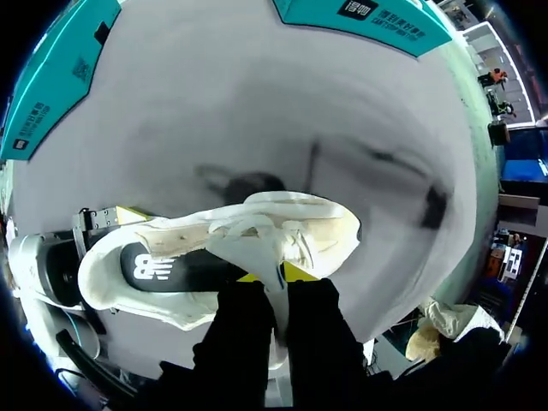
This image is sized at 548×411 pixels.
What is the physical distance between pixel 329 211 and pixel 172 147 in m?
0.19

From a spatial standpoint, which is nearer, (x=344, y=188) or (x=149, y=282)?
(x=149, y=282)

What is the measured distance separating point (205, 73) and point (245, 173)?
0.15 m

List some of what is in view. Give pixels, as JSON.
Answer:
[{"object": "tongue", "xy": [258, 247]}]

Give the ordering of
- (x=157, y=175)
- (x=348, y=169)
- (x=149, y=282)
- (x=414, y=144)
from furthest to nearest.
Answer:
1. (x=414, y=144)
2. (x=348, y=169)
3. (x=157, y=175)
4. (x=149, y=282)

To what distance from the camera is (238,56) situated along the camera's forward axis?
18.6cm

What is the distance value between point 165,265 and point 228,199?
102mm

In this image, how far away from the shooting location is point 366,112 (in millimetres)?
223

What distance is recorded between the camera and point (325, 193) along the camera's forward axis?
0.22 metres

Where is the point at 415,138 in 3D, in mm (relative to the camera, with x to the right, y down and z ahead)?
(249, -106, 246)

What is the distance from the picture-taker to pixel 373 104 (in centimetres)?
22.6

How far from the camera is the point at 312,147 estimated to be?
0.21 meters

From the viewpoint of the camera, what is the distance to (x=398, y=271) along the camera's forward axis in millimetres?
255

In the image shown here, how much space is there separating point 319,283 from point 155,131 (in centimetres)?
23.1

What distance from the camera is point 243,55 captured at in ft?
0.61

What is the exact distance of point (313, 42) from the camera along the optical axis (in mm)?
202

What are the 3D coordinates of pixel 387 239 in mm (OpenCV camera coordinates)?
(172, 66, 243)

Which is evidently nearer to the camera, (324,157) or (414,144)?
(324,157)
